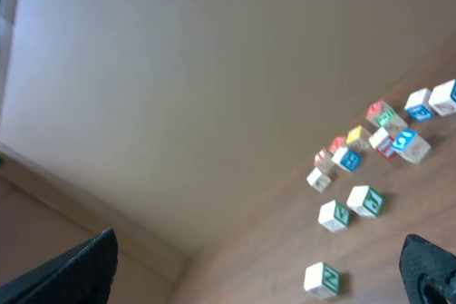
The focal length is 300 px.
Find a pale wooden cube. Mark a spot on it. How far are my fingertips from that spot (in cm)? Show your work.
Where the fingertips would meet: at (258, 247), depth ≈ 9.5 cm
Pale wooden cube: at (321, 276), depth ≈ 35.8 cm
Ahead = object depth − fingertip depth = 35.8 − 9.5 = 26.3 cm
Right of the fingertips ≈ 7.6 cm
Down from the fingertips ≈ 13.2 cm
Straight-line distance = √(ahead² + right² + down²) = √(26.3² + 7.6² + 13.2²) = 30.4 cm
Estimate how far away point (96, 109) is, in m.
0.80
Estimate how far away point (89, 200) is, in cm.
106.7
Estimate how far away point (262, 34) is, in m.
0.58
